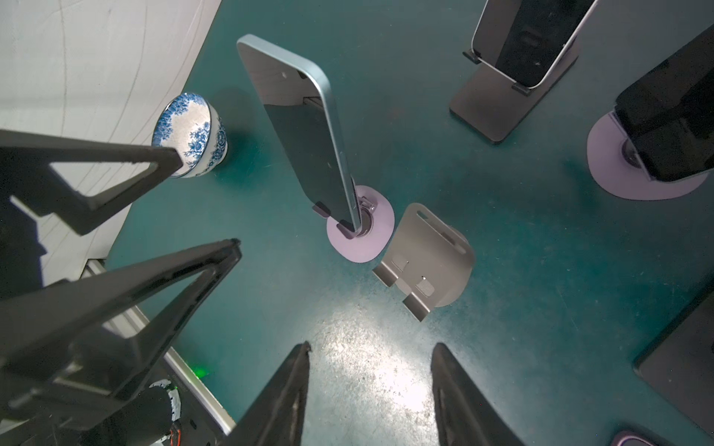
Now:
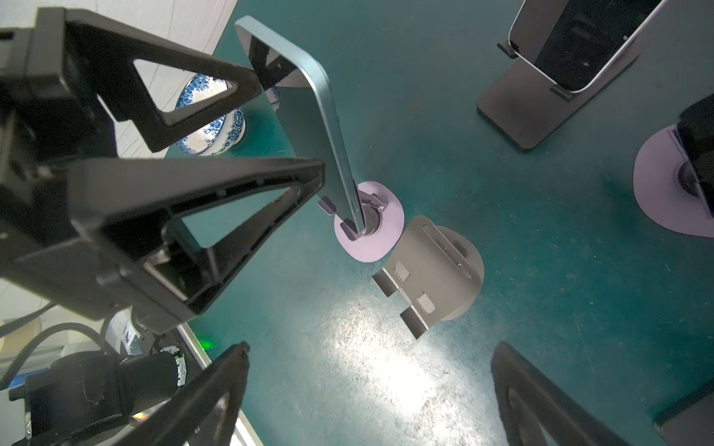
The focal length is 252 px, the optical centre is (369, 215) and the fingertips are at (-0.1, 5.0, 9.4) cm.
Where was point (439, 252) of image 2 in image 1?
[435, 235]
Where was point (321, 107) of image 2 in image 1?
[326, 108]
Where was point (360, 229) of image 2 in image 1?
[357, 227]
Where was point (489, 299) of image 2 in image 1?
[480, 280]
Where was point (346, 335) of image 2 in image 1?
[349, 336]
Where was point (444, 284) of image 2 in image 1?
[441, 265]
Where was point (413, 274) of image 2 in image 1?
[411, 261]
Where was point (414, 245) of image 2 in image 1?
[410, 234]
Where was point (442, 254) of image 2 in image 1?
[438, 237]
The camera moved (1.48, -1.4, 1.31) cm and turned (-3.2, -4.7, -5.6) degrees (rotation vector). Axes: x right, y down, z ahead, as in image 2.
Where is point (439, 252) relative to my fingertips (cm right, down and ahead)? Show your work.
In image 1: (435, 235)
Lens distortion: small
Without the rotation = (435, 235) rotated by (3.2, 4.7, 5.6) degrees = (456, 229)
Shift in y = 229 − 252 = -23 px
Pixels from centre = 229 − 215 = 14 px
Depth = (focal length × move down − pixels from centre × move ahead) / shift = (252 × (-1.4) − 14 × 1.31) / (-23) = (-352.8 − 18.34) / (-23) = -371.14 / (-23) = 16.1 cm
Right of the camera ≈ 4.5 cm
Down from the camera ≈ 2.2 cm
Offset = (right, down, depth) − fingertips = (4.5, 2.2, 16.1) − (-0.1, 5.0, 9.4) = (4.6, -2.8, 6.7) cm
If I closed now, would that point be between the fingertips? no
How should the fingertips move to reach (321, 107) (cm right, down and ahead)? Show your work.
In image 1: (326, 108)
Lens distortion: small
Without the rotation = (326, 108) rotated by (3.2, 4.7, 5.6) degrees = (358, 89)
Shift in x = 358 − 321 = 37 px
Pixels from centre = 358 − 369 = -11 px
Depth = (focal length × move right − pixels from centre × move ahead) / shift = (252 × 1.48 − (-11) × 1.31) / 37 = (372.96 − (-14.41)) / 37 = 387.37 / 37 = 10.5 cm
Right of the camera ≈ -2.0 cm
Down from the camera ≈ -4.2 cm
Offset = (right, down, depth) − fingertips = (-2.0, -4.2, 10.5) − (-0.1, 5.0, 9.4) = (-1.9, -9.2, 1.1) cm
If I closed now, would that point be between the fingertips? no
